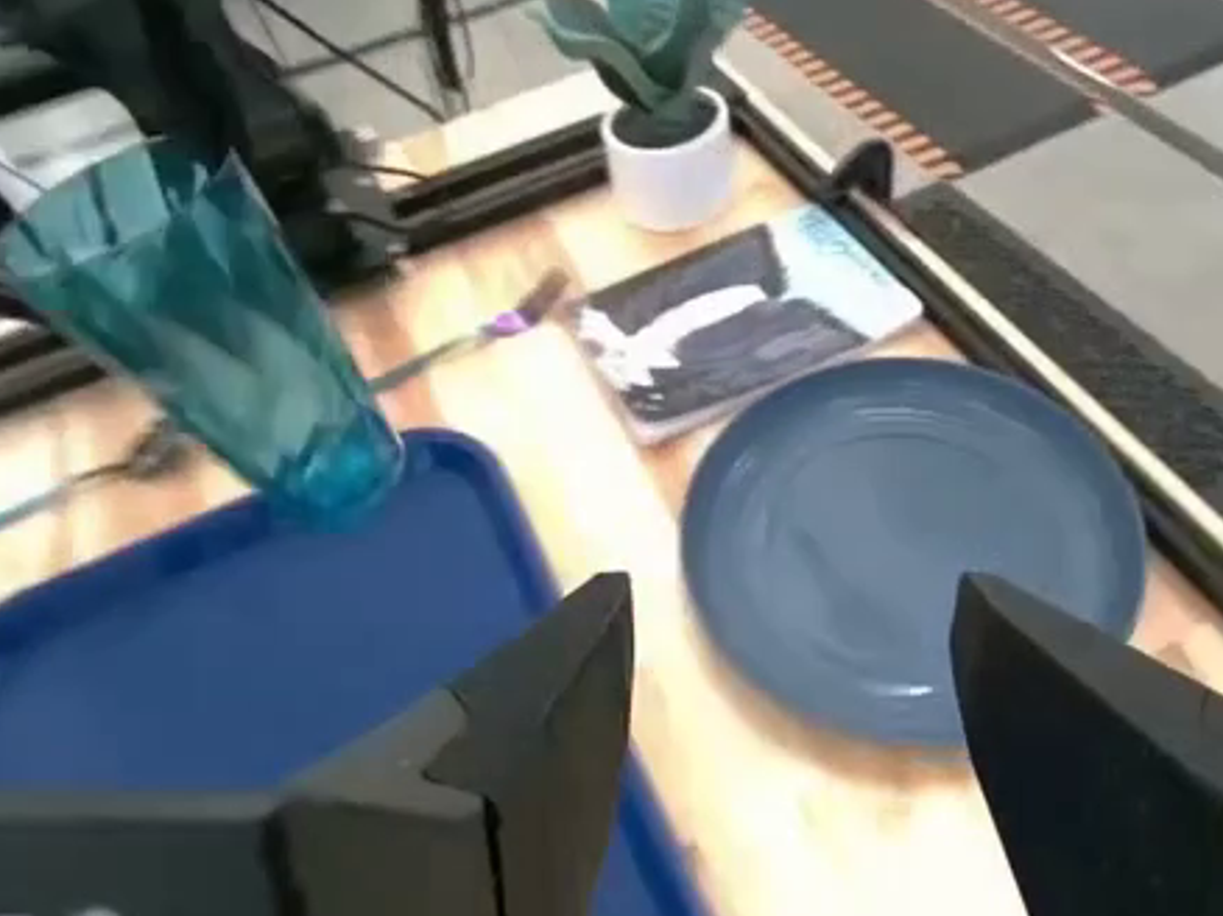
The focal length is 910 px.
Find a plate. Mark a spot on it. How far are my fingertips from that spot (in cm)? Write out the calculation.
Where the fingertips would meet: pixel (795, 617), depth: about 10.9 cm
Plate: pixel (914, 543), depth: about 52.9 cm
Forward = object depth - fingertip depth = 52.9 - 10.9 = 42.0 cm
Right of the fingertips: about 11.0 cm
Down from the fingertips: about 2.8 cm
Total distance = sqrt(forward^2 + right^2 + down^2) = sqrt(42.0^2 + 11.0^2 + 2.8^2) = 43.5 cm
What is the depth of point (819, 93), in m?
2.62
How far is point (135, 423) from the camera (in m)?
0.69
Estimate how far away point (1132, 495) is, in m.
0.50
